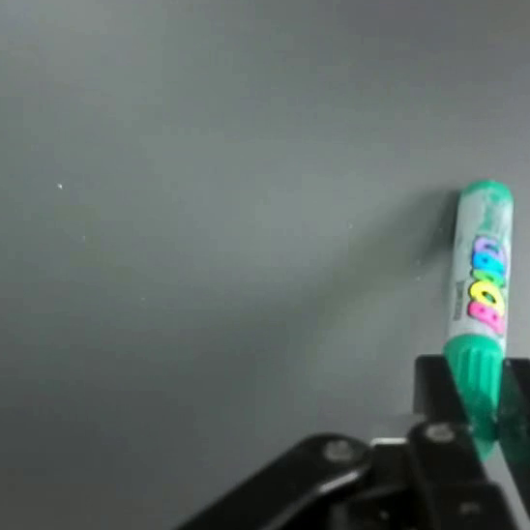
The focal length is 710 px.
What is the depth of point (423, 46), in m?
0.27
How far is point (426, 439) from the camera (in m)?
0.13
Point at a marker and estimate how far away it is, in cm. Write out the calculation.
Position in the image: (475, 351)
Edge pixels: (450, 317), (507, 320)
Apparent span = √((507 - 450)² + (320 - 317)²) = 57 px
Real span ≈ 1.6 cm
Distance = focal length × real span / apparent span = 710 × 1.6 / 57 = 19.9 cm
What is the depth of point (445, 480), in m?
0.11
